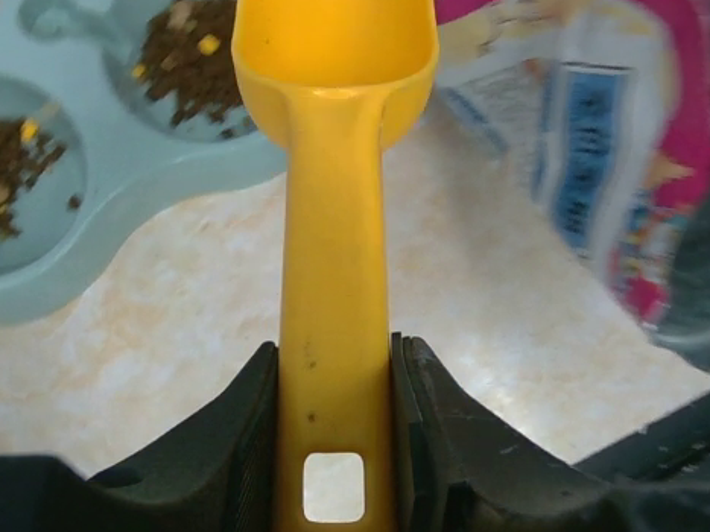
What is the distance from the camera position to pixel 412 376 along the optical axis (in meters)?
0.12

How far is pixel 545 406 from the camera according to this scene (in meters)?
0.46

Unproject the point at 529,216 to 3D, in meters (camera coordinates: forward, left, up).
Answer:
(0.479, -0.127, 0.036)

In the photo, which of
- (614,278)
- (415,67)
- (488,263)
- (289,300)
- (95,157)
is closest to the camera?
(289,300)

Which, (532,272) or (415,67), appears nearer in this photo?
(415,67)

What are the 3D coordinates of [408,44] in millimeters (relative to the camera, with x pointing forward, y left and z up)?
(188, -15, 63)

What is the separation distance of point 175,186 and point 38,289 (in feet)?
0.33

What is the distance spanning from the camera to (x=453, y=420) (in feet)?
0.33

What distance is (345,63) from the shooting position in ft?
0.62

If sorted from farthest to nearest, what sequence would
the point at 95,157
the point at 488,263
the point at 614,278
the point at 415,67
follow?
the point at 488,263
the point at 95,157
the point at 614,278
the point at 415,67

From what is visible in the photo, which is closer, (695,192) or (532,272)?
(695,192)

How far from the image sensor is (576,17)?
0.27 m

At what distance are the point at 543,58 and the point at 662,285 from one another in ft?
0.40

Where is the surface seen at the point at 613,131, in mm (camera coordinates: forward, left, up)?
(269, -105, 55)

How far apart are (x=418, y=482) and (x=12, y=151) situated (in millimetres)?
401

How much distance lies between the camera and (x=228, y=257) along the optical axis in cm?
43.6

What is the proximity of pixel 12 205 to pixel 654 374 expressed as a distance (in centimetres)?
45.6

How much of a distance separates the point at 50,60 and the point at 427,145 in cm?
25.1

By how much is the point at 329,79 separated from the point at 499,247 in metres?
0.31

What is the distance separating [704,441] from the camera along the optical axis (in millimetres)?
484

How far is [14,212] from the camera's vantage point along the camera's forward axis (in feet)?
1.35

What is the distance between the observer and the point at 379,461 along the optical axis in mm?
118

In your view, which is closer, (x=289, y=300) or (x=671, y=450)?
(x=289, y=300)
